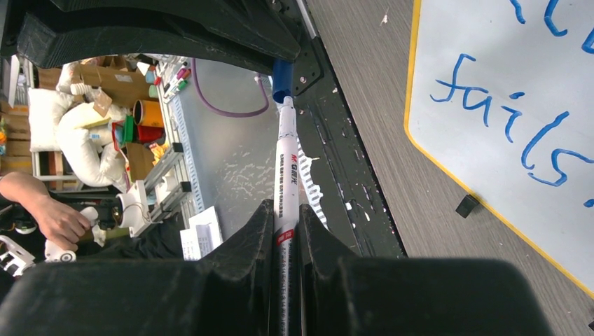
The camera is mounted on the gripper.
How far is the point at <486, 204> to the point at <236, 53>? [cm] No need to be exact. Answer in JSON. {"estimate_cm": 29}
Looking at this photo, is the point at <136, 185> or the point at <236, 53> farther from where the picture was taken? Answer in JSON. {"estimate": "point at <136, 185>"}
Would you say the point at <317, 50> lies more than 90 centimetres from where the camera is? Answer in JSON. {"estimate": false}
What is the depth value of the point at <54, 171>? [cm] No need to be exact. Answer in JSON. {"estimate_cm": 309}
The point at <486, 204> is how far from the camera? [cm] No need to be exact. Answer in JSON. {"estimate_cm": 31}
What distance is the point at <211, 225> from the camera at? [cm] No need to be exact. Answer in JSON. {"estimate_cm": 71}
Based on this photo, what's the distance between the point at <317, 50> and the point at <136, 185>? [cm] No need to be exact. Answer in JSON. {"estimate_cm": 77}
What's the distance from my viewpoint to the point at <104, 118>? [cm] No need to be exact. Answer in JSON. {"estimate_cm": 277}
